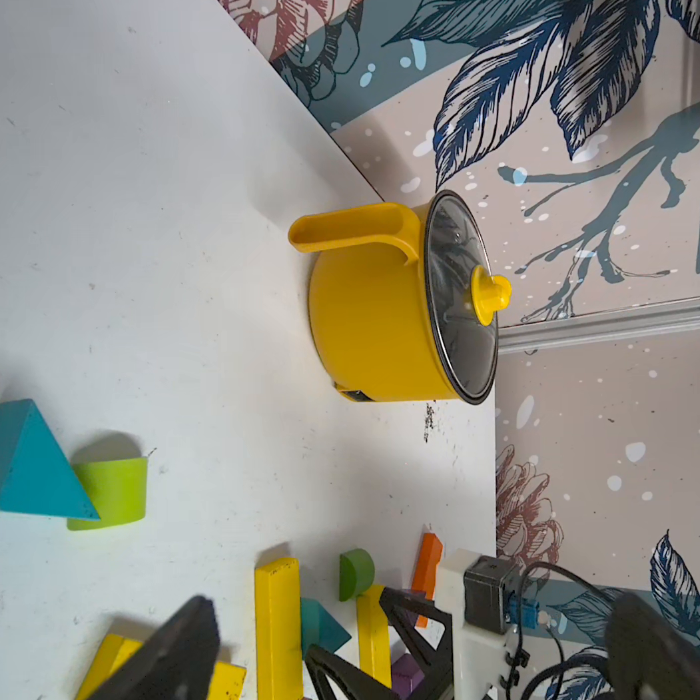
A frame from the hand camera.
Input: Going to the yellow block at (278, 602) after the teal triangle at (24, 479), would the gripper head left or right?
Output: right
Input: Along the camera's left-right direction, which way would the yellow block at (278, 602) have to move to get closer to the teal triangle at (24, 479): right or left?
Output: left
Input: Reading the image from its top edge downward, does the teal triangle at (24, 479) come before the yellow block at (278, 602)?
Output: yes
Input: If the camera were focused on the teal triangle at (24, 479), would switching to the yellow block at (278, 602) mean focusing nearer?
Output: no
